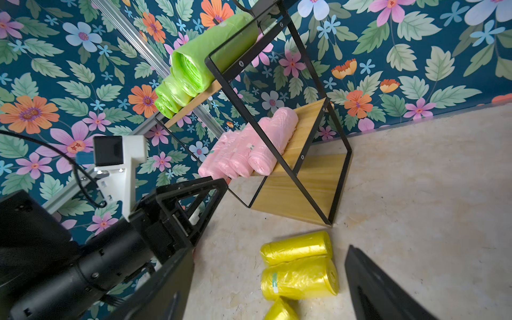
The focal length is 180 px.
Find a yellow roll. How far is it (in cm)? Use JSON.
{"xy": [304, 278], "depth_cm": 29.5}
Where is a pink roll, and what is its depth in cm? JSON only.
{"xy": [285, 119], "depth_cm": 36.0}
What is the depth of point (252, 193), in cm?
64.2
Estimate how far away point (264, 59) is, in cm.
53.7
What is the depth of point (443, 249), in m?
0.259
